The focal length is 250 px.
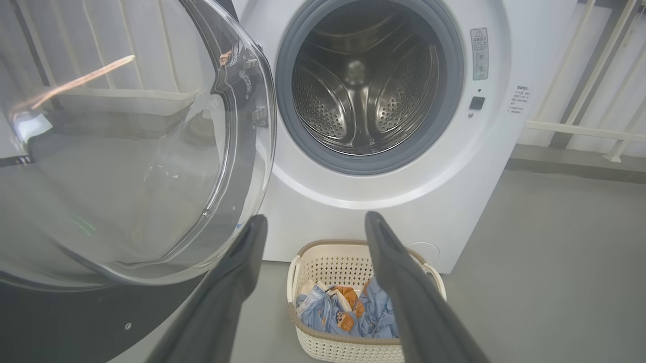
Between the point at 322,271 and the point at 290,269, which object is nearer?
the point at 290,269

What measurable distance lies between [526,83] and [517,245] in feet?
1.96

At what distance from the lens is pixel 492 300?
60.0 centimetres

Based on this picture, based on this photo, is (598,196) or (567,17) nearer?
(567,17)

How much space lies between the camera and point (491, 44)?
388mm

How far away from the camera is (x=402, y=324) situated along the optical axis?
75 mm

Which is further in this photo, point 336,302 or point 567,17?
point 336,302

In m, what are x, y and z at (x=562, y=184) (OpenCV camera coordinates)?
(1.155, 0.039, 1.165)

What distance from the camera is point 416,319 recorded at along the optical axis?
7.1 cm

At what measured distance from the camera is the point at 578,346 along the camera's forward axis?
0.51 m

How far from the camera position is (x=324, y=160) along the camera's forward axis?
1.685 feet

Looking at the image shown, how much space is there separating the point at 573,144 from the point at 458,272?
1.32 meters

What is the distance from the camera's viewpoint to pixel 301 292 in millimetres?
492

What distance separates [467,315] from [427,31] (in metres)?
0.59

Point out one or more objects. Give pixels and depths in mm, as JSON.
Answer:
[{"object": "basket", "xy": [347, 348], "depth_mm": 399}]

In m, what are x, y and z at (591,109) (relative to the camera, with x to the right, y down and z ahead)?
(1.326, -0.328, 1.170)

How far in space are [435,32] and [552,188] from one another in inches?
46.77

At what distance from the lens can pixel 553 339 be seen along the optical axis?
51.9 cm
